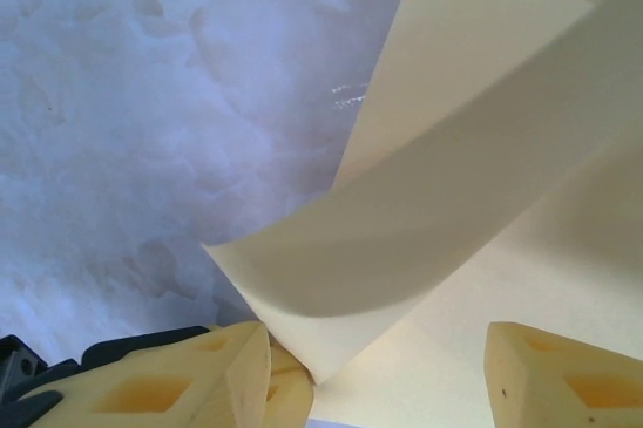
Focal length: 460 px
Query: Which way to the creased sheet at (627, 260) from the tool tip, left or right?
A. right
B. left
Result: A.
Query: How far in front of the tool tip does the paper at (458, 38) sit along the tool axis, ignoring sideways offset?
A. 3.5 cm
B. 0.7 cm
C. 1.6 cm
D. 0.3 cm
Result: A.
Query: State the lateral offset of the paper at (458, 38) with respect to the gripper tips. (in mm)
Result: 18 mm right
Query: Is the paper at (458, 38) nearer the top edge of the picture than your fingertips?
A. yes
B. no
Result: A.
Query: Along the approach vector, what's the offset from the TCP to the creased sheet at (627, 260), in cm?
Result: 1.1 cm
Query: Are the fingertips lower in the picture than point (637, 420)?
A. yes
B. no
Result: B.
